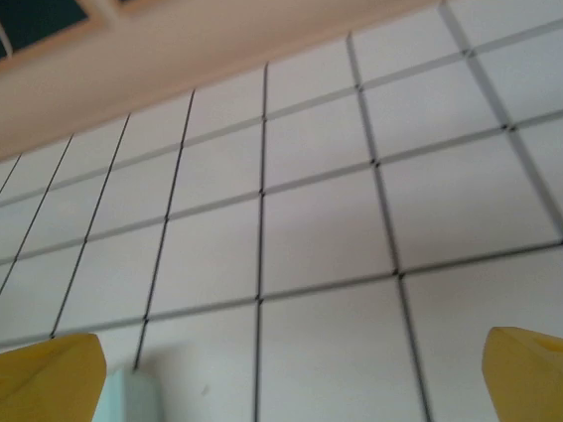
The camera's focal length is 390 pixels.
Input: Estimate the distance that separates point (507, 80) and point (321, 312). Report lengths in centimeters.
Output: 23.9cm
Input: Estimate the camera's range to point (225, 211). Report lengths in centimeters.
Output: 35.1cm
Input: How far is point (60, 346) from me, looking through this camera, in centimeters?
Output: 8.3cm
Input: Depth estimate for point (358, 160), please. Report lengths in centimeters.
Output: 32.6cm
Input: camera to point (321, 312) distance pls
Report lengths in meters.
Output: 0.262m
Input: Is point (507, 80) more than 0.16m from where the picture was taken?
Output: yes
